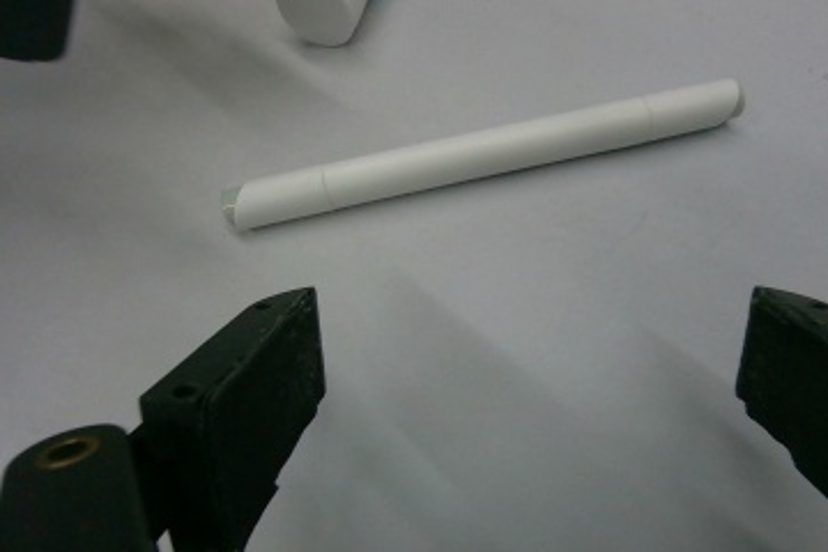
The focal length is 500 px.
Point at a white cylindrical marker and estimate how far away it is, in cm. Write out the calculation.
Pixel: (325, 189)
Edges: (224, 210), (741, 98)
Span in the image = √((741 − 224)² + (210 − 98)²) = 529 px
Actual span ≈ 15.0 cm
Depth = focal length × actual span ÷ span in the image = 500 × 15.0 ÷ 529 = 14.2 cm
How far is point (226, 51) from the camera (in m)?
0.175
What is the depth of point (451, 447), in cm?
11.1
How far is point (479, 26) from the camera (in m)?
0.174
